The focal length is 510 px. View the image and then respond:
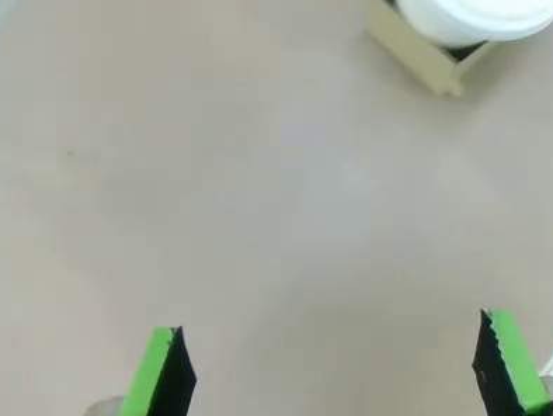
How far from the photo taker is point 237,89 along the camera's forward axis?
1.351 ft

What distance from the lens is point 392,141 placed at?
1.280 feet

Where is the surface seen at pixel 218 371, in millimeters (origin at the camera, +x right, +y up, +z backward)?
(-50, -136, -410)

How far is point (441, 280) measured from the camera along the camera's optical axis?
15.02 inches

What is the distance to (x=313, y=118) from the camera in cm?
40.1

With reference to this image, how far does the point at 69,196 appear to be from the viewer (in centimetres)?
43.6

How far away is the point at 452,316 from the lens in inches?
14.93

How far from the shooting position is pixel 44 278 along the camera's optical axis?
440 mm

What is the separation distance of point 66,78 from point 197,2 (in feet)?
0.46

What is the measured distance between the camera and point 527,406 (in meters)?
0.09

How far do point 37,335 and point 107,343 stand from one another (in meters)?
0.08

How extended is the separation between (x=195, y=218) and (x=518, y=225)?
261mm

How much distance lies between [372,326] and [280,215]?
0.376 feet

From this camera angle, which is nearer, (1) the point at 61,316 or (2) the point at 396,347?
(2) the point at 396,347

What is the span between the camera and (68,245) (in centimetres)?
43.6

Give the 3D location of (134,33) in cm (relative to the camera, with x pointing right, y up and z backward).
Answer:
(-13.1, 15.6, -42.9)

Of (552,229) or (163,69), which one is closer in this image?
(552,229)

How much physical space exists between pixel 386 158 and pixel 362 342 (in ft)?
0.48

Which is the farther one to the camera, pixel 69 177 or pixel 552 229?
pixel 69 177

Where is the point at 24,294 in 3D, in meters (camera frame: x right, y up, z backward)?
(-0.242, -0.082, -0.444)

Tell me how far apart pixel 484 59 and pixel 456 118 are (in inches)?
2.23
